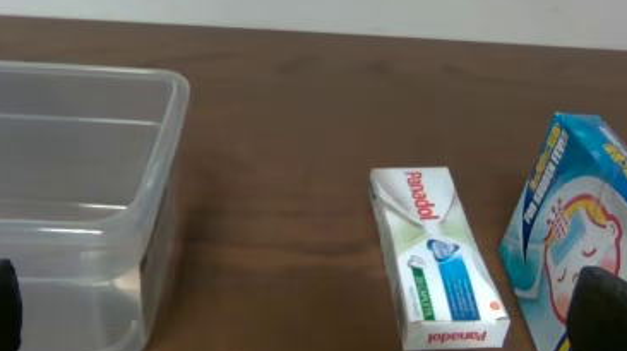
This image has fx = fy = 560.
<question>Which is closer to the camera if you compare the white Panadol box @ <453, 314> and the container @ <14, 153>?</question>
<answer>The white Panadol box is the nearer one.</answer>
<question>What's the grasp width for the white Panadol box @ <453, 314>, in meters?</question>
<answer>Maybe 0.050 m.</answer>
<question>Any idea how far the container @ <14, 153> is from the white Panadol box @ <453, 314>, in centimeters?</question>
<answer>I'd say 26.7 cm.</answer>
